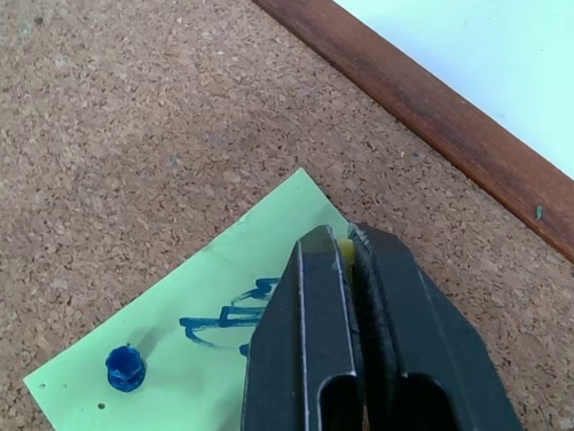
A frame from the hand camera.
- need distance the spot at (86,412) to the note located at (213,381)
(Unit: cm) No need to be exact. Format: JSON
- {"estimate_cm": 3}
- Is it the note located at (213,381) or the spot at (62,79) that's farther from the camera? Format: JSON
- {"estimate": "spot at (62,79)"}
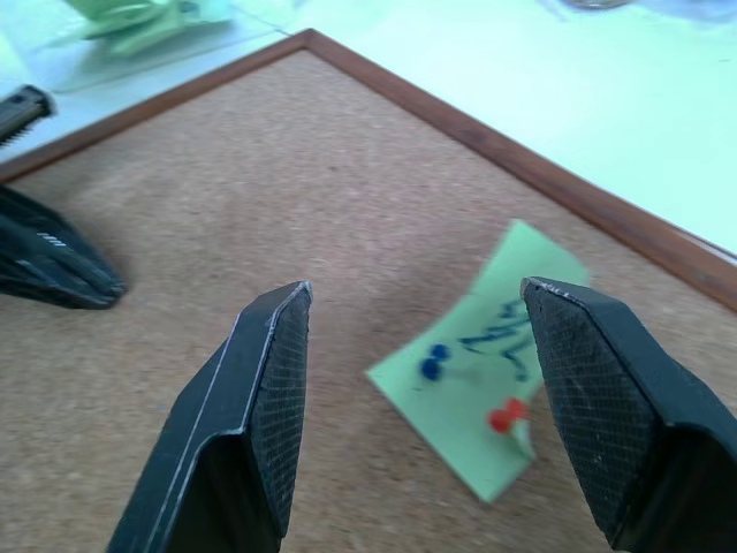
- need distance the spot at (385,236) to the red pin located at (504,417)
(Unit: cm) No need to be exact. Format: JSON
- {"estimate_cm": 9}
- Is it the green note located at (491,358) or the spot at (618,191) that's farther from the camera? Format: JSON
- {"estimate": "spot at (618,191)"}
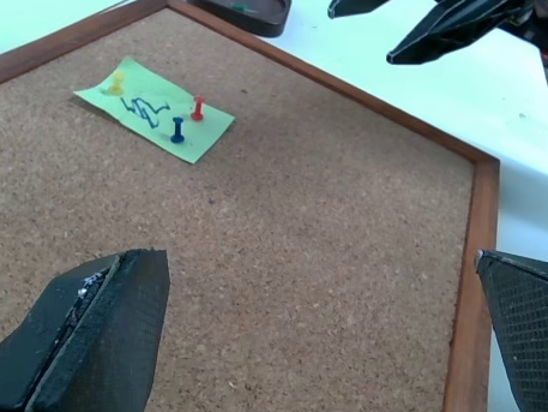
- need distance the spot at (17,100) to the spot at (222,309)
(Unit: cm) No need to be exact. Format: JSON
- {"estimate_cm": 16}
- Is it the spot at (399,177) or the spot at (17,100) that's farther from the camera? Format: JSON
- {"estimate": "spot at (399,177)"}
